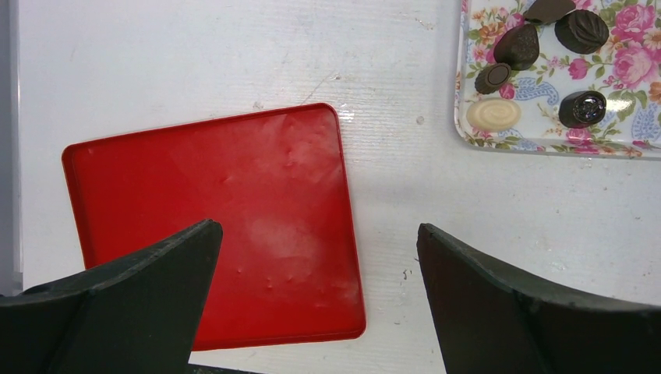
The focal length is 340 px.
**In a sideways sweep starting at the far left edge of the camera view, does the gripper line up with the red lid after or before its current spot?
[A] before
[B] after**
[A] before

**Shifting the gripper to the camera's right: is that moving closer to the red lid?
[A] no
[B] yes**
[A] no

